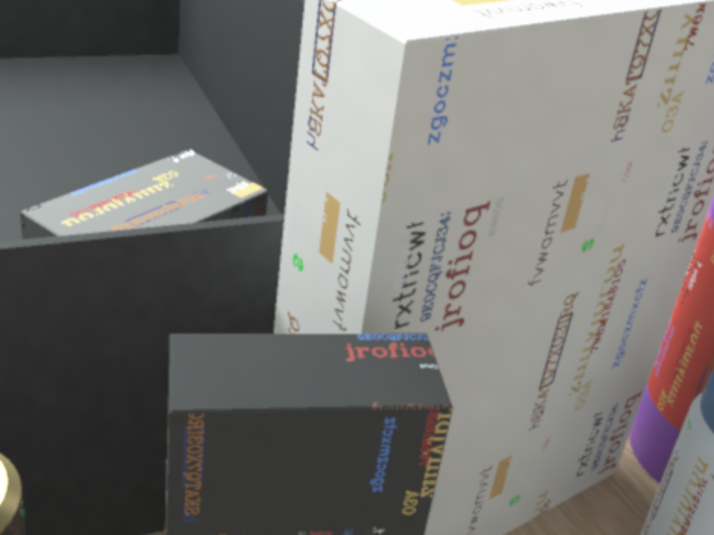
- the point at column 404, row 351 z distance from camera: 0.31 m.
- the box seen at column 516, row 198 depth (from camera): 0.35 m.
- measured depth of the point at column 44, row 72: 0.90 m.
